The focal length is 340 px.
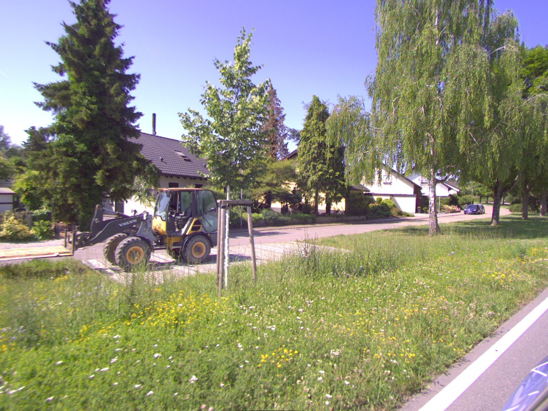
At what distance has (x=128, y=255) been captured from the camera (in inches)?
397

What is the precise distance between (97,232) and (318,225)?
65.0 feet

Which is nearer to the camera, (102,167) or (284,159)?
(102,167)

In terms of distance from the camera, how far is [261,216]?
84.7 ft

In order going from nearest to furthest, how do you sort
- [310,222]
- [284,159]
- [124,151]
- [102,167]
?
[102,167] < [124,151] < [310,222] < [284,159]

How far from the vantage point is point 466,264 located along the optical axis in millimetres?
7906

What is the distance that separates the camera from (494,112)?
1678cm

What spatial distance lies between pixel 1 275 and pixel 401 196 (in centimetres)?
4989

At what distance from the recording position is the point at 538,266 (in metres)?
7.38

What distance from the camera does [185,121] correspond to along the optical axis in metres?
6.17

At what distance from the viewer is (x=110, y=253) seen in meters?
10.9

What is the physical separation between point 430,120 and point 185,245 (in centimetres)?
1391

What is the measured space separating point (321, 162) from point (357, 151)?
9.79m

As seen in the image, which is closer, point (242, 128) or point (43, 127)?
point (242, 128)

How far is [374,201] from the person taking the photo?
4668 cm

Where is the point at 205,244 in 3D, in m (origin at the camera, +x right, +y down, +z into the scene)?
(-2.35, 1.28, 11.66)

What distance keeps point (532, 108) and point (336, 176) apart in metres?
15.8

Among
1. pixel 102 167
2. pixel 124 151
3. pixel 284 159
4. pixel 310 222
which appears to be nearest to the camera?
pixel 102 167

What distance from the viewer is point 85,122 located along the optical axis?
56.9 feet

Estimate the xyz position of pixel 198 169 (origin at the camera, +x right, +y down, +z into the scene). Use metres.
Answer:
(-1.40, -0.65, 6.28)

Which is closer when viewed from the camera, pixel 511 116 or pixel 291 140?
pixel 511 116

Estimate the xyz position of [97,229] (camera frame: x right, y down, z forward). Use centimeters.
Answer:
(-531, 69, 1017)

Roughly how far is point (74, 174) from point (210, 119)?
1399 centimetres
